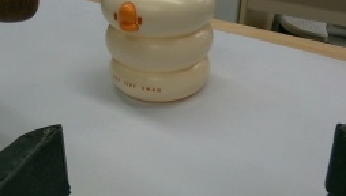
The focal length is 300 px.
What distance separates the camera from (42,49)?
39.1 centimetres

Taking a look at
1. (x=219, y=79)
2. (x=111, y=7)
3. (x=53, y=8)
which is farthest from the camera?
(x=53, y=8)

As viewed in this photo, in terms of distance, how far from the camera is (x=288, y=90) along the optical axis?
309mm

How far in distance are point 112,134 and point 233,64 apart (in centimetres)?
17.8

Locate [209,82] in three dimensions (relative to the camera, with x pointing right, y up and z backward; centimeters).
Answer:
(3.9, 1.7, -32.2)

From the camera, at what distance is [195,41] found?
0.263m

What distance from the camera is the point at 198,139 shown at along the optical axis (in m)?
0.245

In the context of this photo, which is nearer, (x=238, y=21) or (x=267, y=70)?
(x=267, y=70)

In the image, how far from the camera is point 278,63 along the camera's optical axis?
0.361 meters

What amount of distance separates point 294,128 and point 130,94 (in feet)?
0.500

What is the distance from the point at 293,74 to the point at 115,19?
0.209 metres

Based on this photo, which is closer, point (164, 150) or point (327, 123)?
point (164, 150)

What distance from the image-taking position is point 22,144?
7.5 cm

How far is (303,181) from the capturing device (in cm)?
20.7

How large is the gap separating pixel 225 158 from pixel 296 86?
140 mm

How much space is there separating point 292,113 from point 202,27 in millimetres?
115

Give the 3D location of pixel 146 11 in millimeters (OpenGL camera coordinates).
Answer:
(-21, 67, -234)

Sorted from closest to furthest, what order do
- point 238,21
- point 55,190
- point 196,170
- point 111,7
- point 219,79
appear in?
1. point 55,190
2. point 196,170
3. point 111,7
4. point 219,79
5. point 238,21

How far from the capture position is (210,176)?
21.1 cm

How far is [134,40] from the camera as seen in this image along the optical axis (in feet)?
0.835

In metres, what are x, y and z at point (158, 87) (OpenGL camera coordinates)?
(-0.013, 0.009, -0.271)

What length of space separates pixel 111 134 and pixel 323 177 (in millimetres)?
168

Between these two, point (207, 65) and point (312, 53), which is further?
point (312, 53)
